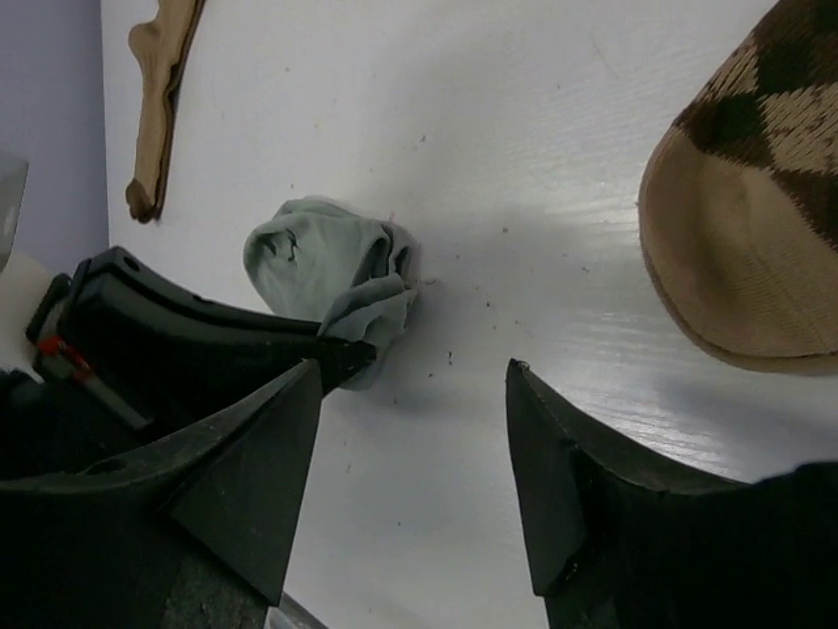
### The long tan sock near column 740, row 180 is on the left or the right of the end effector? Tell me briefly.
Right, as far as I can tell.

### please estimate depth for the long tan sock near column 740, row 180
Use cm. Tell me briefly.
13.5 centimeters, roughly.

